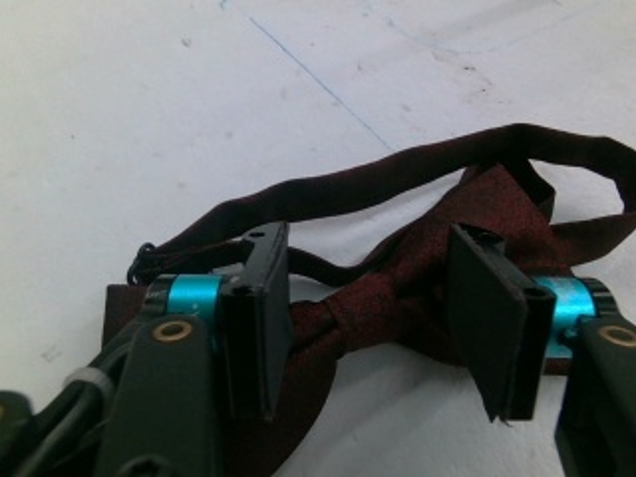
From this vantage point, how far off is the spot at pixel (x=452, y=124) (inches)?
6.6 inches
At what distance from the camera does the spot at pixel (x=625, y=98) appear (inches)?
7.2 inches
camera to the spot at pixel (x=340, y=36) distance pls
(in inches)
7.7 inches
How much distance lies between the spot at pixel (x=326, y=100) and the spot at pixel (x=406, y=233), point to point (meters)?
0.084 meters
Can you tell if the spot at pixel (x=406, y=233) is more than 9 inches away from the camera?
no
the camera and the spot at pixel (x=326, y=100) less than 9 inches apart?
yes
